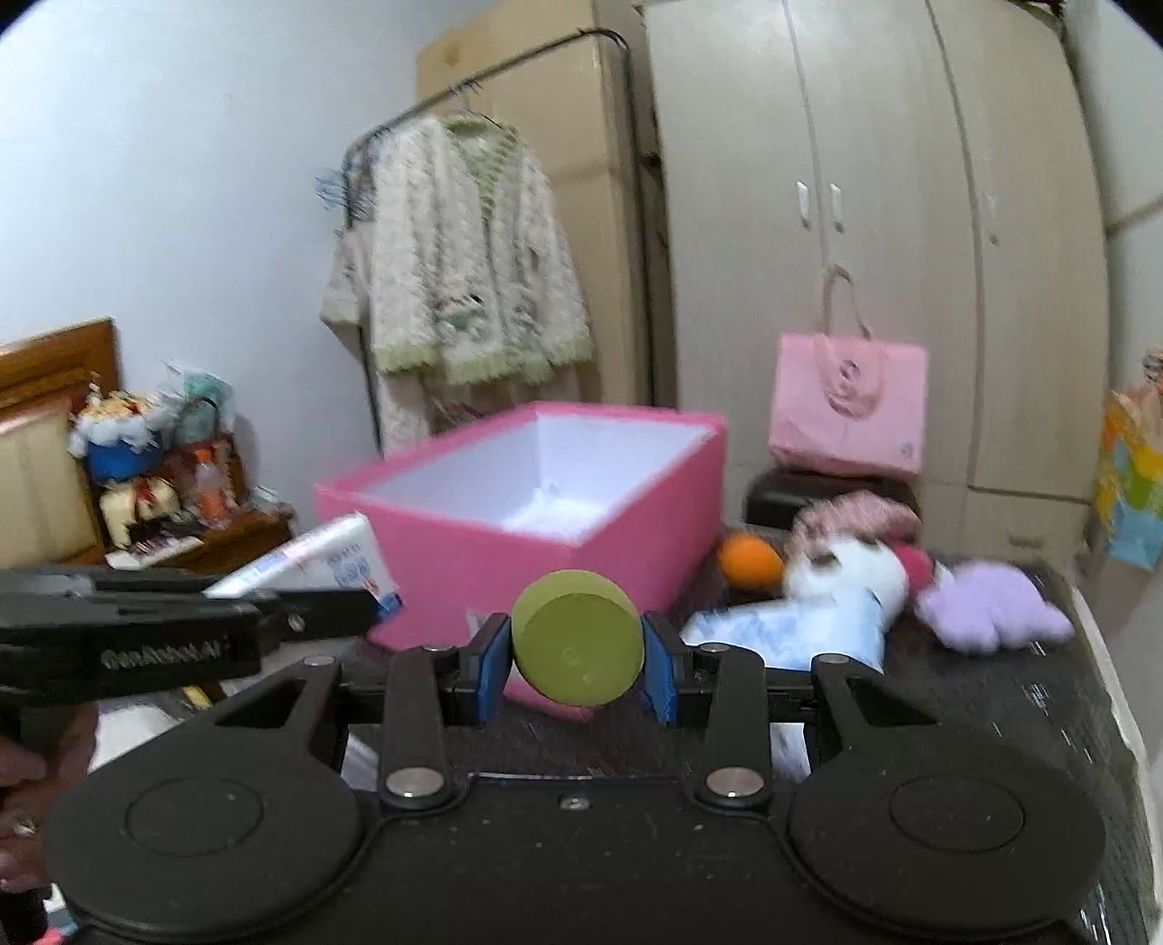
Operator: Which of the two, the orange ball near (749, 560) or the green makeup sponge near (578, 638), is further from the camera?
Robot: The orange ball
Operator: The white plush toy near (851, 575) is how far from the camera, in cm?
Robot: 29.6 centimeters
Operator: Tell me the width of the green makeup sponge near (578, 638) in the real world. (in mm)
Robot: 32 millimeters
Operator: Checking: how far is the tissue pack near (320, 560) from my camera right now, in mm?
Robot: 179 millimeters
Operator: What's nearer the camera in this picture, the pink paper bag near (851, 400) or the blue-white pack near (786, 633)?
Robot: The blue-white pack
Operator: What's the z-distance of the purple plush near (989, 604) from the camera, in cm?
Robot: 27.2 centimeters
